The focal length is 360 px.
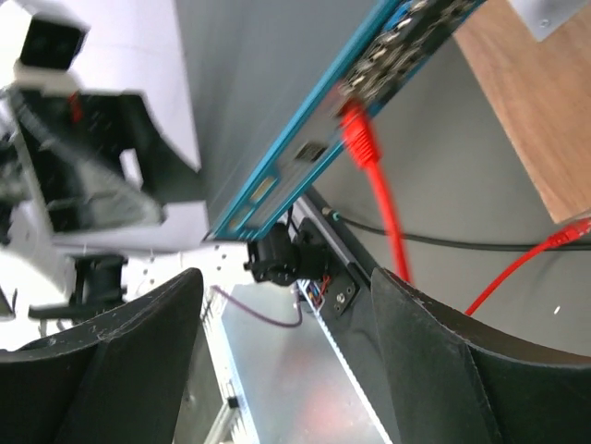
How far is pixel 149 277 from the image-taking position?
0.54 m

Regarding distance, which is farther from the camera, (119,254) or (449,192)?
(119,254)

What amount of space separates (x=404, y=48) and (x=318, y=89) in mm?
39

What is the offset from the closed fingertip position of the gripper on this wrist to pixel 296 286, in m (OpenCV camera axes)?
(0.007, 0.099, 0.556)

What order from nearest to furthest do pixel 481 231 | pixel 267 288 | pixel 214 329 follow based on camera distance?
pixel 481 231 → pixel 267 288 → pixel 214 329

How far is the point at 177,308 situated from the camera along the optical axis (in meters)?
0.12

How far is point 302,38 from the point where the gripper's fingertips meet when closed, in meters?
0.11

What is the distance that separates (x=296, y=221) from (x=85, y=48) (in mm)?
470

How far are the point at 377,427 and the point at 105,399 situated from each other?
51.9cm

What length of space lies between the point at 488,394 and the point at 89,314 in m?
0.57

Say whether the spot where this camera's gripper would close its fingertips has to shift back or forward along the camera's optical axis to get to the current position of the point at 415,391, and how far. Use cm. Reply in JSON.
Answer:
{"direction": "back", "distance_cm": 5.1}

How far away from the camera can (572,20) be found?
13.17 inches

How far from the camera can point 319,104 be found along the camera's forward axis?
169 millimetres

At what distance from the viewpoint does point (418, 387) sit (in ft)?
0.31

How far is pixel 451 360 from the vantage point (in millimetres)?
76

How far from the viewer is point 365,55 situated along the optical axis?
0.14 metres

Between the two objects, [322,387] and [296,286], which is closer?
[322,387]

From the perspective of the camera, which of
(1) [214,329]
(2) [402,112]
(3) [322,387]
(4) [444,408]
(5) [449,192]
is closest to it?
(4) [444,408]

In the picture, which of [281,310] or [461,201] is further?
[281,310]

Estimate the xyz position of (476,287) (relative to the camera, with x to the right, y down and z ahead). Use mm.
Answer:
(204, 70, 404)

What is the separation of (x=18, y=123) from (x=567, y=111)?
17.38 inches

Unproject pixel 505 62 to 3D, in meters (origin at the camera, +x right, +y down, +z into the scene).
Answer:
(0.226, -0.175, 0.385)

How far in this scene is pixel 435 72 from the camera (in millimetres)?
474

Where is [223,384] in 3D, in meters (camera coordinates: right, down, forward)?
(-0.193, 0.423, 0.958)

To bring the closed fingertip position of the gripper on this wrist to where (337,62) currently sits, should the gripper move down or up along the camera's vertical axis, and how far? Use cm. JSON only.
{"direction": "up", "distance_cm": 8.7}

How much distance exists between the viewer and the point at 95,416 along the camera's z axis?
0.07m

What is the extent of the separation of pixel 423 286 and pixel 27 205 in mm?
479
